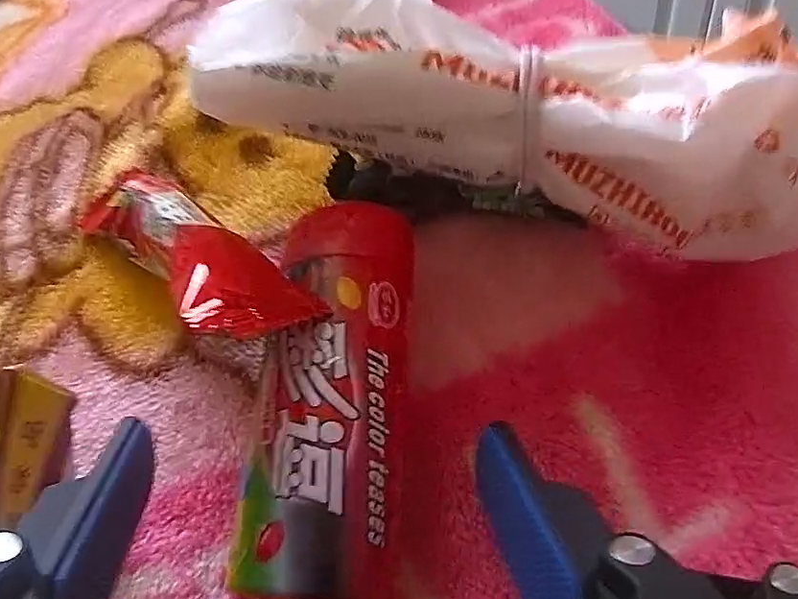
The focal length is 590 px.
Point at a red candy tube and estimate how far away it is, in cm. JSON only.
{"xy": [317, 530], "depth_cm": 9.9}
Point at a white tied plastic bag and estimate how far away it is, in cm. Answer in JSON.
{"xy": [701, 148], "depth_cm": 10.1}
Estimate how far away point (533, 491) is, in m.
0.09
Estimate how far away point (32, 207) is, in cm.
21.0
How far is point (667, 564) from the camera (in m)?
0.07
